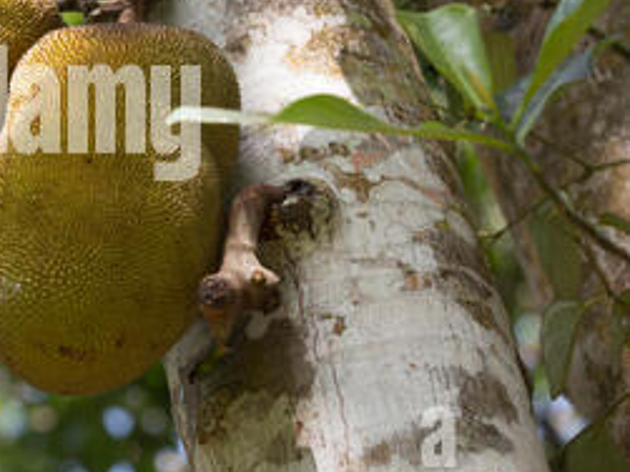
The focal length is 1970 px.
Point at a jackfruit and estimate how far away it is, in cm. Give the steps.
Position in the image: (91, 219)
Endpoints: (43, 387), (146, 23)
Size in the image = √((146 - 43)² + (387 - 23)²) = 378 px
Actual size ≈ 29.3 cm
Depth = focal length · actual size / size in the image = 1970 · 29.3 / 378 = 152.7 cm
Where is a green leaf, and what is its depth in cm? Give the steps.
Position in the image: (367, 121)
Endpoints: (272, 116), (510, 146)
Size in the image = √((510 - 272)² + (146 - 116)²) = 240 px
Actual size ≈ 17.6 cm
Depth = focal length · actual size / size in the image = 1970 · 17.6 / 240 = 144.5 cm
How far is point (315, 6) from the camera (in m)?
1.726
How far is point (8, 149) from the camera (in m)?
1.584
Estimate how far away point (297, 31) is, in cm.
170.3
